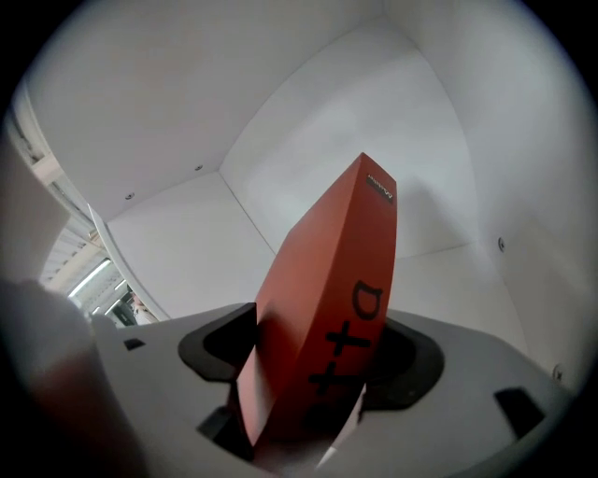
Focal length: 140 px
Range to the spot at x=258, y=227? 31.1 cm
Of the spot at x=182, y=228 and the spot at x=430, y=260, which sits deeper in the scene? the spot at x=182, y=228
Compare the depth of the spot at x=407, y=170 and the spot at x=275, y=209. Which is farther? the spot at x=275, y=209
